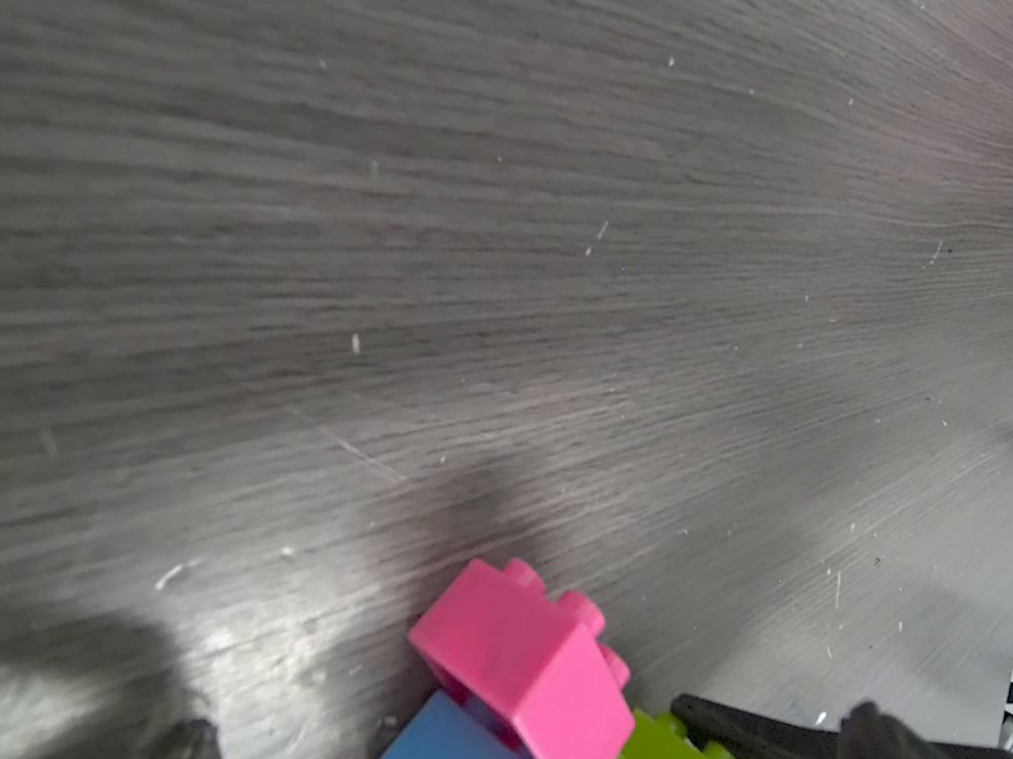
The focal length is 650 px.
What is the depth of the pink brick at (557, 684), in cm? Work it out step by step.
Real size ≈ 4.2 cm
Edge pixels: (455, 583), (621, 747)
Size in the image = √((621 - 455)² + (747 - 583)²) = 233 px
Depth = focal length · real size / size in the image = 650 · 4.2 / 233 = 11.7 cm
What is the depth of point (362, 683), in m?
0.121
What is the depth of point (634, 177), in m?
0.142
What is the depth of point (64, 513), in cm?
8.5
